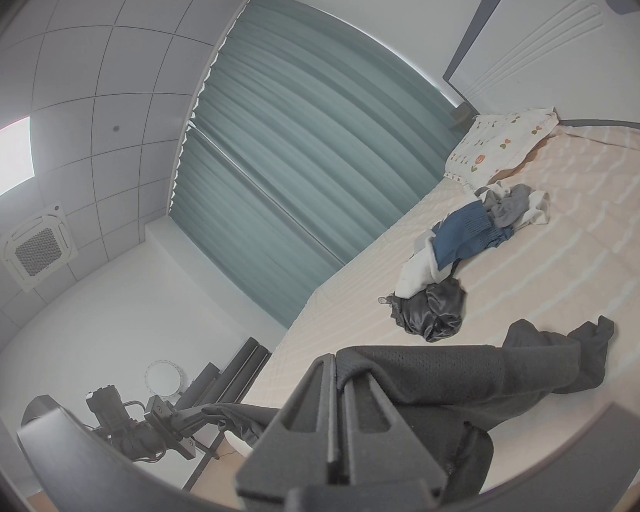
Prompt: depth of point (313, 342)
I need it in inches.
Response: About 37.6 in.

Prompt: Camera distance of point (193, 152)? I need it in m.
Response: Approximately 2.105 m.

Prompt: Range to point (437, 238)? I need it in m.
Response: Estimated at 0.457 m.

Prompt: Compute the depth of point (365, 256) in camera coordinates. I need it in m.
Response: 1.375 m.

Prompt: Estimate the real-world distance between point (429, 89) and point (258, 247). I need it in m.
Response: Best guess: 2.384 m.

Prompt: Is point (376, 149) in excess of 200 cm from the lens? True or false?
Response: False.

